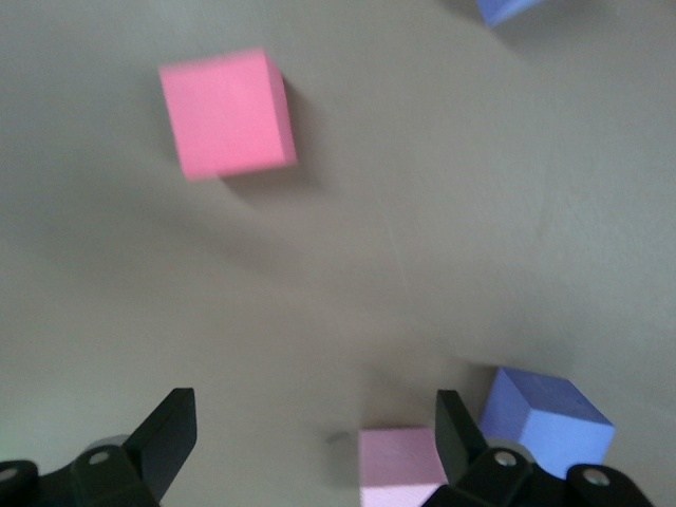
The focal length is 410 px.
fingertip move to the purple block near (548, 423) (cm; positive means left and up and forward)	-15.1, -6.0, 10.7
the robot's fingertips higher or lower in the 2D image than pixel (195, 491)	higher
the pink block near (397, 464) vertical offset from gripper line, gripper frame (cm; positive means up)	-10.7
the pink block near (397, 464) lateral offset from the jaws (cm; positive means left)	-5.3
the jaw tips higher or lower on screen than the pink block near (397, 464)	higher
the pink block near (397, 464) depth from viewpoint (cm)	30.9
